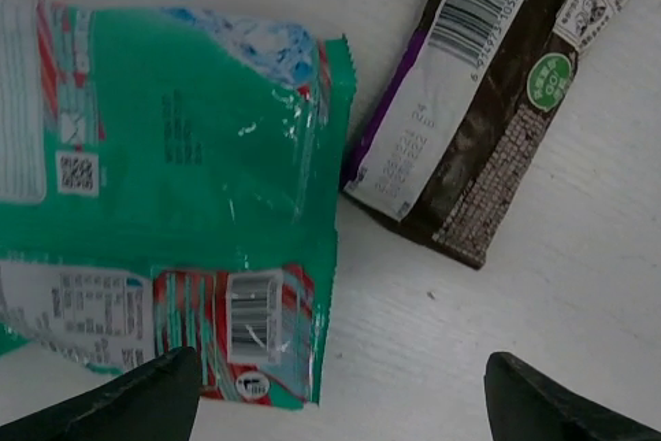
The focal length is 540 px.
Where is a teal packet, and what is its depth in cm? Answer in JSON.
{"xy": [137, 160], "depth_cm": 15.7}
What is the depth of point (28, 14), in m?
0.146
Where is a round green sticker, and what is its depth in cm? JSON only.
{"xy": [550, 77], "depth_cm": 16.4}
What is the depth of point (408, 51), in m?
0.166
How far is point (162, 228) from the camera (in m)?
0.163
